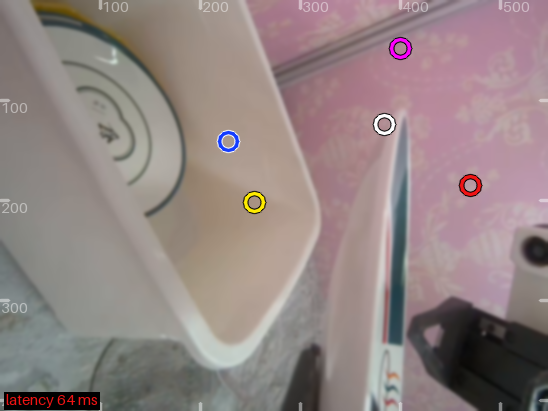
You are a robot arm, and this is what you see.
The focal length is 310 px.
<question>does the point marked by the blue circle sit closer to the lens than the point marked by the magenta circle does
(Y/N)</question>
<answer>Y.</answer>
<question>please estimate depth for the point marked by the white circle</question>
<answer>65.2 centimeters.</answer>
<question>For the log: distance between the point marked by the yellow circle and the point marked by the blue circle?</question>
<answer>8.3 centimeters.</answer>
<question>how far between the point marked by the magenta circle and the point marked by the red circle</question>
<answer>31.3 centimeters.</answer>
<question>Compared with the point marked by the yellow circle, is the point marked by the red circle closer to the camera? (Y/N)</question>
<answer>N.</answer>
